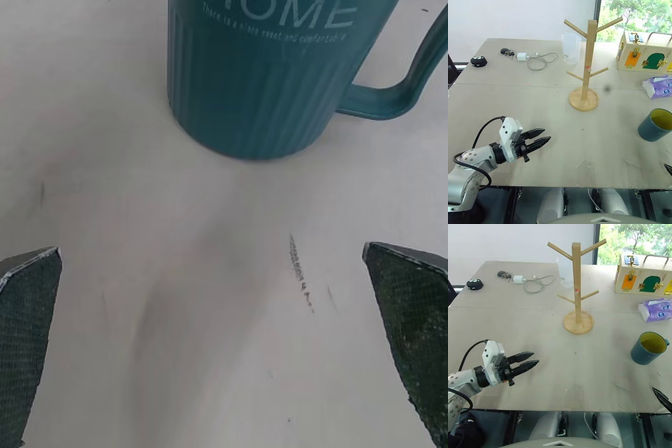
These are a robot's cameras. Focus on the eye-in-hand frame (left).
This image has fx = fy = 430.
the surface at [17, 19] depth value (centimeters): 19.0
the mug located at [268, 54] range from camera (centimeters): 12.2
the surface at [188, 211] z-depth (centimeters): 15.4
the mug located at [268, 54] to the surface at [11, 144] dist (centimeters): 10.3
